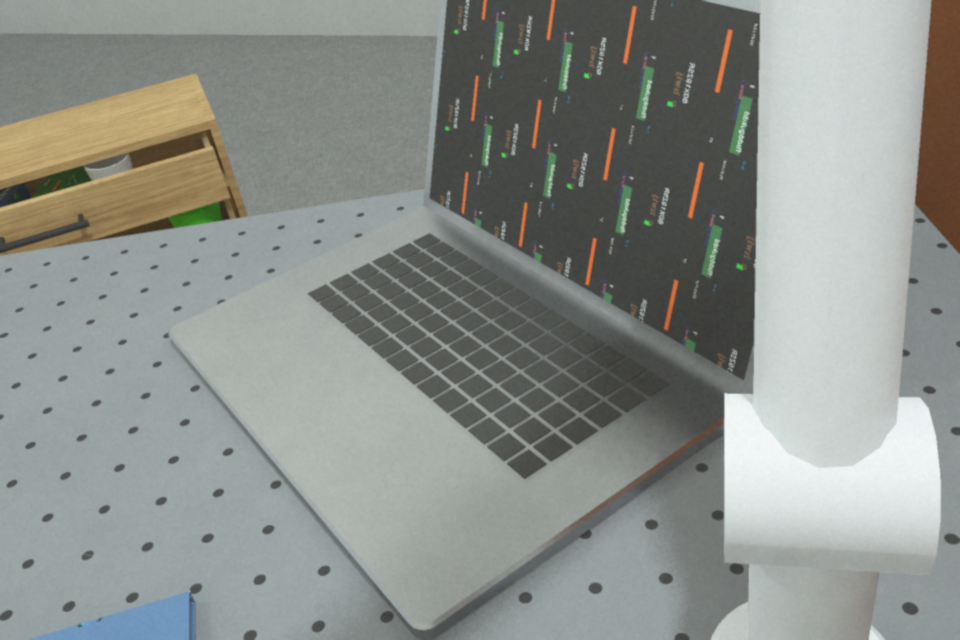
From where the camera sits, does point (857, 170) lie nearer than the laptop seen at (518, 300)?
Answer: Yes
If I'm looking through this camera, how far away is point (433, 134)? Use cm. Tell me briefly.
Answer: Around 75.6 cm.
How far does point (715, 144) lie from the point of view of this shot? Use cm. Tell me briefly.
Answer: Somewhere near 52.9 cm.
Measure the straight-line distance from the laptop seen at (518, 300) to point (453, 217). Use cm. Tell me briefly.
Answer: ~13.1 cm
If I'm looking through this camera, how far away is point (481, 491)? Use cm. Answer in a sentence.
Answer: I'd estimate 51.5 cm.
In this image, which is closer: point (453, 217) or point (610, 132)? Answer in a sentence.
Answer: Point (610, 132) is in front.
Estimate the distance from the camera to point (487, 367). Use cm. Tell me briefly.
Answer: Looks like 60.1 cm.
